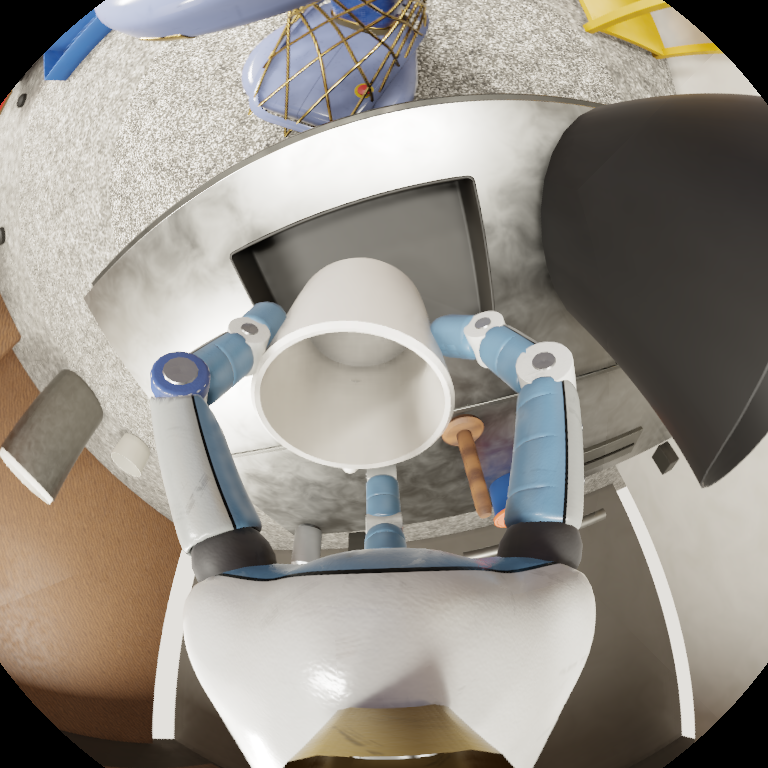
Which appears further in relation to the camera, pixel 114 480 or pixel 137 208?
pixel 114 480

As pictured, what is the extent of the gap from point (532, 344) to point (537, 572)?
0.066 m

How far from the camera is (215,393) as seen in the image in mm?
75

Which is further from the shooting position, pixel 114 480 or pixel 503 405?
pixel 114 480

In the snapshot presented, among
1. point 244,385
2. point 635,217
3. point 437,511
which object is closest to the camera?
point 635,217

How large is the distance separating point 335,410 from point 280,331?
7.5cm

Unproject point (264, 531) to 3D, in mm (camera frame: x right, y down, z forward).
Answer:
(-1252, 1546, 2545)

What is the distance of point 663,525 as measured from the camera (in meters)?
1.276

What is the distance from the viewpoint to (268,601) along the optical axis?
27 mm

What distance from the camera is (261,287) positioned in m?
0.285

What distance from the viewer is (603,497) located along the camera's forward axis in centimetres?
225.8

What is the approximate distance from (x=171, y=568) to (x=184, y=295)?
395.7 centimetres

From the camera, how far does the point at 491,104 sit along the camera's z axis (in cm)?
17.6

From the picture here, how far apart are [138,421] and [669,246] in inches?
95.02

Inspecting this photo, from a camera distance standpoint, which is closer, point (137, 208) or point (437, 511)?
point (437, 511)

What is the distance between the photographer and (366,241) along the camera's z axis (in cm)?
27.5

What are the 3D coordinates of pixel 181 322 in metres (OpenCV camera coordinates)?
(-0.281, -0.085, 0.321)

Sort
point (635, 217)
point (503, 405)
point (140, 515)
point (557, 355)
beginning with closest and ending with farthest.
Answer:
point (557, 355) < point (635, 217) < point (503, 405) < point (140, 515)

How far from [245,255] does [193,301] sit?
4.51 inches

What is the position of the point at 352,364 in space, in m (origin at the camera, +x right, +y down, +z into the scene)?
(-0.022, -0.014, 0.201)

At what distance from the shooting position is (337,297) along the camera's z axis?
0.105 m

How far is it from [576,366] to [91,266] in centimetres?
194.6

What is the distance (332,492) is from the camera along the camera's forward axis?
0.584 metres
